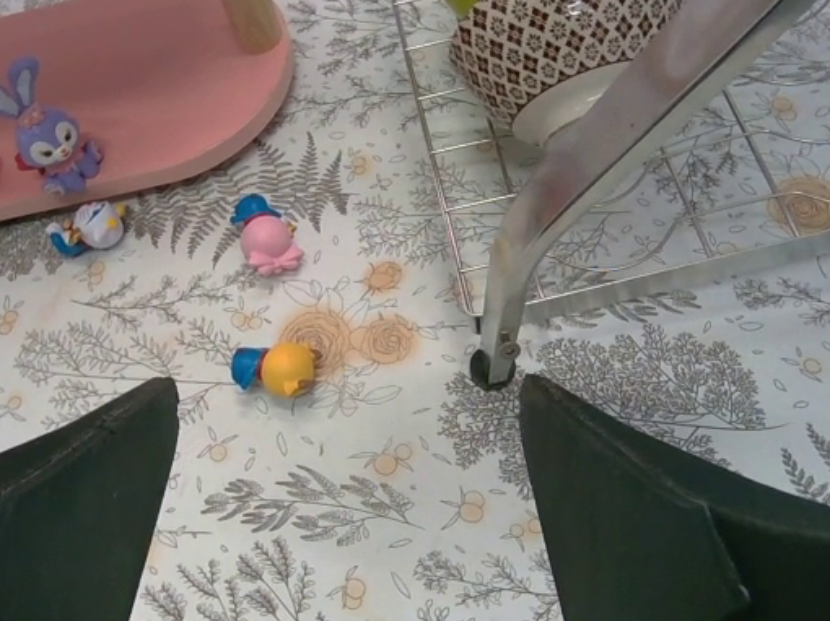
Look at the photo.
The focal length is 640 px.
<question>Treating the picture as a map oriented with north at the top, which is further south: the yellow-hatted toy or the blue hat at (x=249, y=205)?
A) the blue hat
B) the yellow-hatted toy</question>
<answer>B</answer>
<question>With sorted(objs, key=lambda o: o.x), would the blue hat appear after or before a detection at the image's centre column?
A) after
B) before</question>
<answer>B</answer>
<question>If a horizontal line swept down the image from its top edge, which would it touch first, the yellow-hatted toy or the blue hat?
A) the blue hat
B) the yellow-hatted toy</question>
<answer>A</answer>
